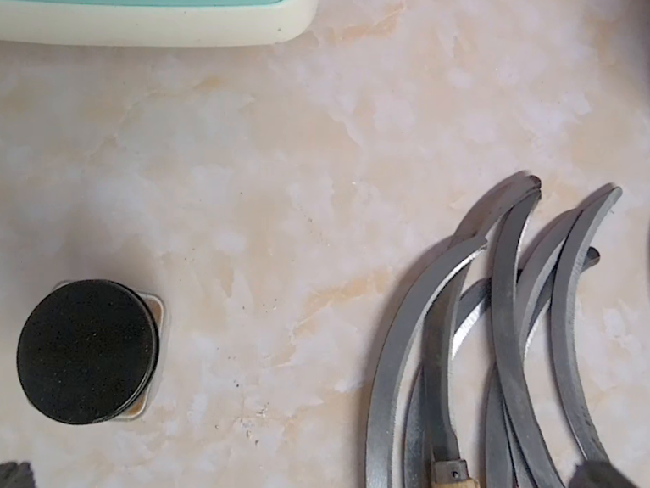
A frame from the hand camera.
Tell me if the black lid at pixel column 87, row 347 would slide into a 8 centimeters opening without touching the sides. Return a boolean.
true
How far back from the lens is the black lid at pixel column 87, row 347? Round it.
18 centimeters
